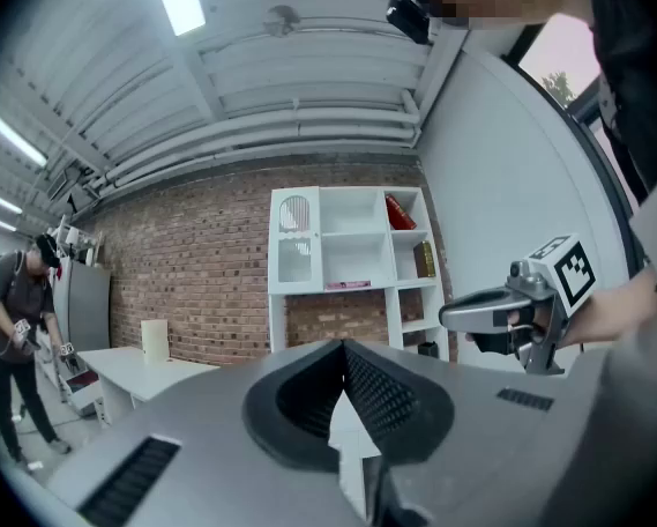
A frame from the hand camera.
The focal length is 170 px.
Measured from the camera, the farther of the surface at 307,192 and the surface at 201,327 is the surface at 201,327.
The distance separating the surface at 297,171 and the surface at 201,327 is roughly 151.1cm.
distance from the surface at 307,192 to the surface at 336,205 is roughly 25.0cm
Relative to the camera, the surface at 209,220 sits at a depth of 133.1cm.
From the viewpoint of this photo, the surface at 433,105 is 101.5cm away.
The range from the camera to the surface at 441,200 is 122.8cm.
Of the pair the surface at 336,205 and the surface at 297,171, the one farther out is the surface at 297,171.
